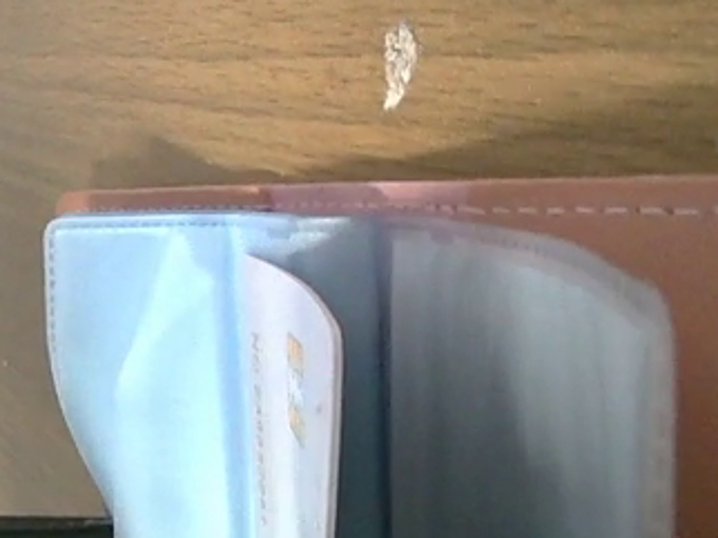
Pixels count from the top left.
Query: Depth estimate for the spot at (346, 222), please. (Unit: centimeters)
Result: Around 10.2 centimeters.
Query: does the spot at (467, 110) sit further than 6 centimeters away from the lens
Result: Yep
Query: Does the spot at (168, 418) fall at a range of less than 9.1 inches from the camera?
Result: Yep
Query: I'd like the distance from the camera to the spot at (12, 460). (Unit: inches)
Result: That's 8.8 inches.
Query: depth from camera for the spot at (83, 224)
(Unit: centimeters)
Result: About 14.0 centimeters.
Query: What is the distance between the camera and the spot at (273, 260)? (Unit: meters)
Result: It's 0.112 meters away.
